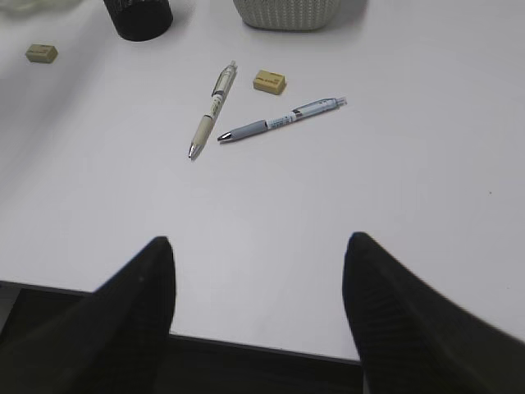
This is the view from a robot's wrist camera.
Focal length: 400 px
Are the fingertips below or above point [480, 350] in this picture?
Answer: Above
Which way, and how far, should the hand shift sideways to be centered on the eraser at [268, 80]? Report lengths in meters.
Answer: Right: 0.016 metres
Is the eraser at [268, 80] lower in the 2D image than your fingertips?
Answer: No
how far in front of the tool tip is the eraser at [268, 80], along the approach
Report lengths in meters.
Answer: 0.356 metres
